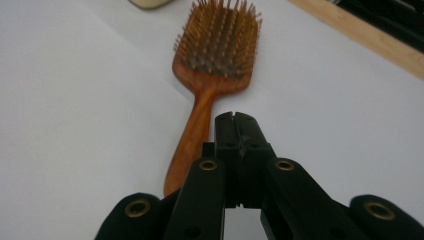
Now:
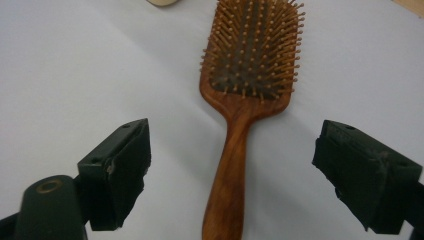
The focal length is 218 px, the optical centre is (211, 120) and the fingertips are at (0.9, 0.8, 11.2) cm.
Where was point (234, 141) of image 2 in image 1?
[199, 108]
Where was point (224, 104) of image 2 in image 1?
[193, 80]
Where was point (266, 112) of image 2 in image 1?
[229, 88]
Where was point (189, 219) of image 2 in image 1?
[154, 176]
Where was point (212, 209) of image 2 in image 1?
[176, 163]
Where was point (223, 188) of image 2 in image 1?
[187, 145]
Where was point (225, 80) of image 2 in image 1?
[194, 61]
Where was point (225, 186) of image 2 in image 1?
[189, 143]
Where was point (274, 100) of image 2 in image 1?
[236, 79]
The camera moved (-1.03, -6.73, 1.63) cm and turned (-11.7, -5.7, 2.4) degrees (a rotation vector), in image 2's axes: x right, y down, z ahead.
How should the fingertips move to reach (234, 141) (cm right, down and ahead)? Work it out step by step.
Same point in image 1: (199, 108)
Lens distortion: small
With the camera's turn undone = (199, 108) rotated by (11.7, 5.7, -2.4) degrees = (219, 62)
Shift in y = 62 - 141 = -79 px
Pixels from centre = 62 - 120 = -58 px
Depth = (focal length * move down - pixels from centre * move ahead) / shift = (218 * (-6.73) - (-58) * 1.63) / (-79) = (-1467.14 - (-94.54)) / (-79) = -1372.6 / (-79) = 17.4 cm
Right of the camera = (x - centre x) * depth / focal length = (234 - 211) * 17.4 / 218 = 1.8 cm
Down from the camera = (y - centre y) * depth / focal length = (141 - 120) * 17.4 / 218 = 1.7 cm
From the fingertips = (right, down, depth) - fingertips = (1.8, 1.7, 17.4) - (0.9, 0.8, 11.2) = (0.9, 0.9, 6.2) cm
Between the fingers? no
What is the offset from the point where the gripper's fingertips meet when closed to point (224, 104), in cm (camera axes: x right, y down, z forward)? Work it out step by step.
Same point in image 1: (193, 80)
Lens distortion: small
With the camera's turn undone = (193, 80) rotated by (11.7, 5.7, -2.4) degrees = (212, 32)
Shift in y = 32 - 104 = -72 px
Pixels from centre = 32 - 120 = -88 px
Depth = (focal length * move down - pixels from centre * move ahead) / shift = (218 * (-6.73) - (-88) * 1.63) / (-72) = (-1467.14 - (-143.44)) / (-72) = -1323.7 / (-72) = 18.4 cm
Right of the camera = (x - centre x) * depth / focal length = (224 - 211) * 18.4 / 218 = 1.1 cm
Down from the camera = (y - centre y) * depth / focal length = (104 - 120) * 18.4 / 218 = -1.4 cm
From the fingertips = (right, down, depth) - fingertips = (1.1, -1.4, 18.4) - (0.9, 0.8, 11.2) = (0.2, -2.2, 7.2) cm
Between the fingers? no
